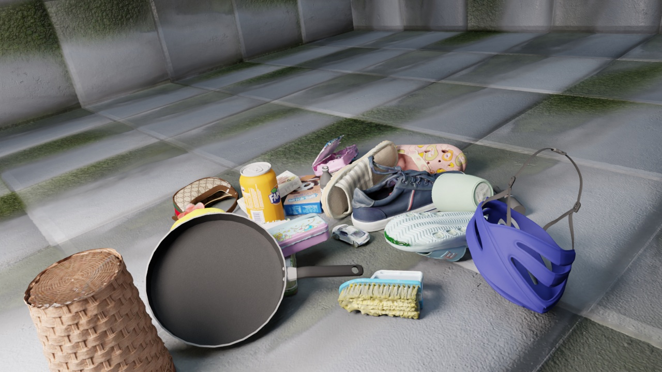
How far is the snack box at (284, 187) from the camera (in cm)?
114.9
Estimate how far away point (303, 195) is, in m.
1.136
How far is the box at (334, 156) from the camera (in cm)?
123.1
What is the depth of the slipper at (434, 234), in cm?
87.1
